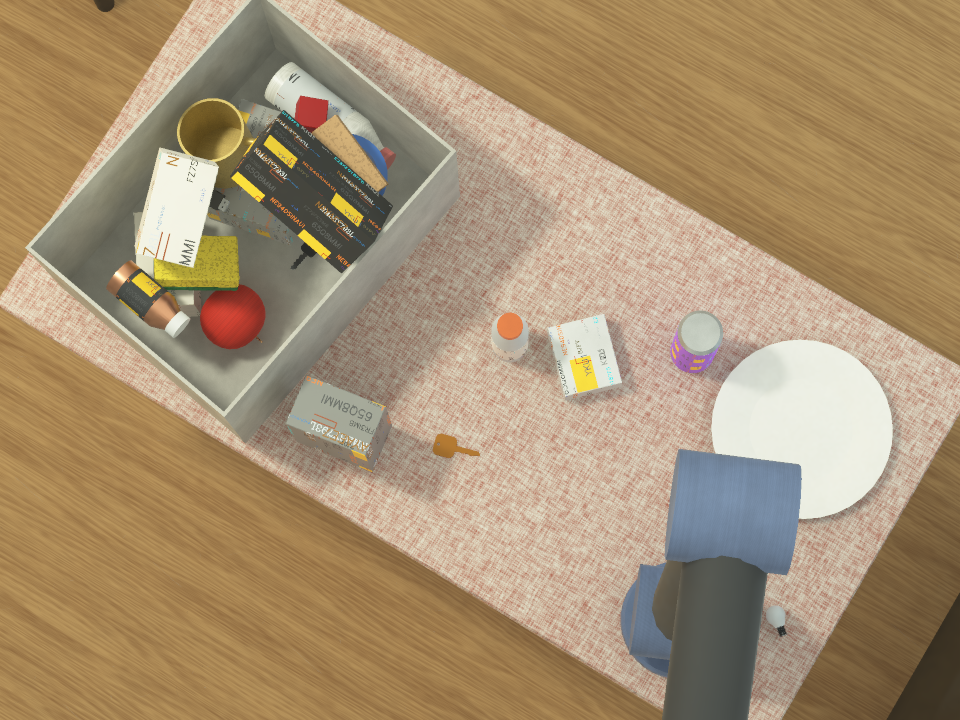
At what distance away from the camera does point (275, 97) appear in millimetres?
2878

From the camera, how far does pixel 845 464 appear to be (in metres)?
2.90

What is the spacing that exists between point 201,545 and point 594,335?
89.1cm

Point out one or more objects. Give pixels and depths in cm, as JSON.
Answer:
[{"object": "key", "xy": [450, 447], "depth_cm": 291.7}, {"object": "box", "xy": [339, 423], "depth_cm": 277.2}]

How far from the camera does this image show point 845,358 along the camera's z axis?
9.573 ft

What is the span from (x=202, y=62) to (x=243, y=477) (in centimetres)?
92.2

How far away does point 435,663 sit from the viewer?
3512 mm

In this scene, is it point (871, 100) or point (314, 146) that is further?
point (871, 100)

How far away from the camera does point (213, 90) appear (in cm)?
290.8

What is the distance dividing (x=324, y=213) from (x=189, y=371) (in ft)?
1.12

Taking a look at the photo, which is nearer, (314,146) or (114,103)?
(314,146)

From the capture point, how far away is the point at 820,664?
3.50 meters

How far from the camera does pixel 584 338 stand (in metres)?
2.91

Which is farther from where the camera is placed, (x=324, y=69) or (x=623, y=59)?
(x=623, y=59)

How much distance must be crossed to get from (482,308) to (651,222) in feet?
0.76

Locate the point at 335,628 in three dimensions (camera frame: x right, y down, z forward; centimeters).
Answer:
(-21.0, 39.0, 352.2)

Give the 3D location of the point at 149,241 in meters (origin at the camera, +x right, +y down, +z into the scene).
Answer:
(-0.370, -0.133, 2.718)

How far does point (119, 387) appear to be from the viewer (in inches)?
141.18
